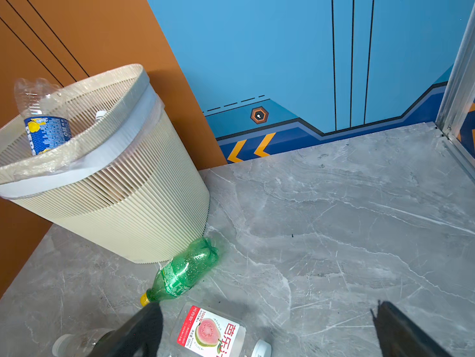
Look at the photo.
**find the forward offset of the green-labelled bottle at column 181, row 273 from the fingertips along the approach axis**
22.7 cm

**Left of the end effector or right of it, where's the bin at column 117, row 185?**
left

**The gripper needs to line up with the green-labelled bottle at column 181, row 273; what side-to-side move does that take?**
15.2 cm left

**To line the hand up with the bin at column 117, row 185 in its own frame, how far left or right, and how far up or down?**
21.2 cm left, 4.9 cm down

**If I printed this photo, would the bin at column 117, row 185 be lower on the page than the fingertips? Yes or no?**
no

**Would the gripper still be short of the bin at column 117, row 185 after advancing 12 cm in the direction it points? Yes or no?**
yes

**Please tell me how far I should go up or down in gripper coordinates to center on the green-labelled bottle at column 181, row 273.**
21.7 cm down

